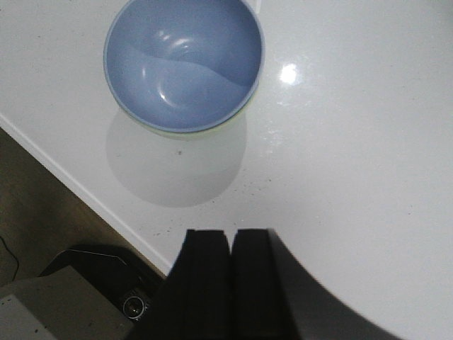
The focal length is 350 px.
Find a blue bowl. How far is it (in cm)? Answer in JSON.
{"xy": [182, 59], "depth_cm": 35.3}
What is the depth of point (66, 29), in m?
0.388
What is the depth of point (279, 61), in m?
0.372
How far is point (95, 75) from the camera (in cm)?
37.1
